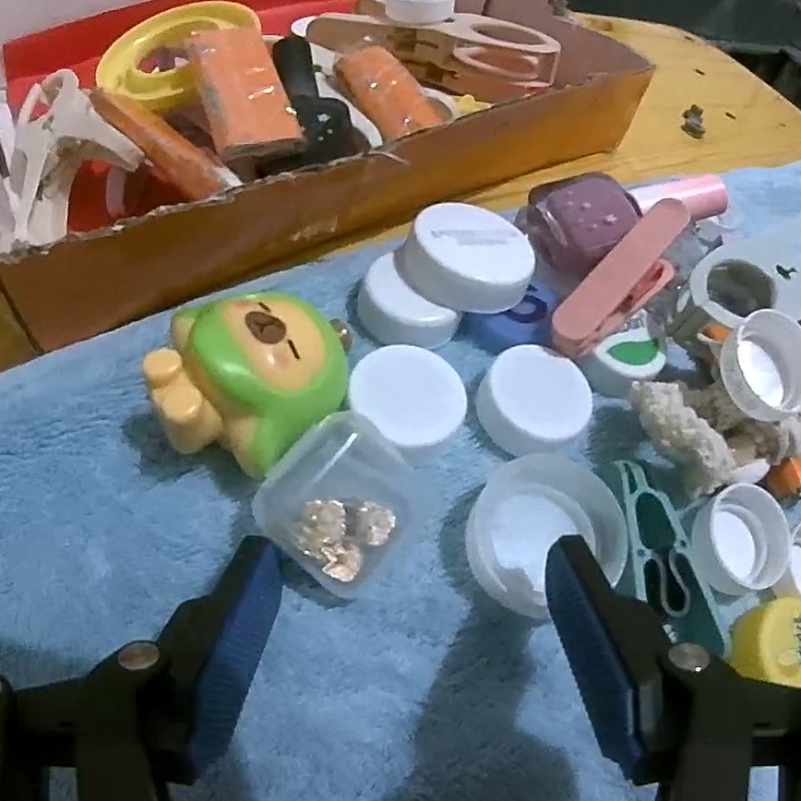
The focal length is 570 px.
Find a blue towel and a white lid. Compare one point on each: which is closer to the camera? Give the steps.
Blue towel: pixel (412, 793), depth ≈ 10.3 cm
White lid: pixel (464, 255), depth ≈ 15.4 cm
Comparison: 10.3 < 15.4
Closer: blue towel
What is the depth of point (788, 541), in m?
0.135
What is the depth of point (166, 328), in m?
0.150
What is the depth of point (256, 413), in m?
0.116
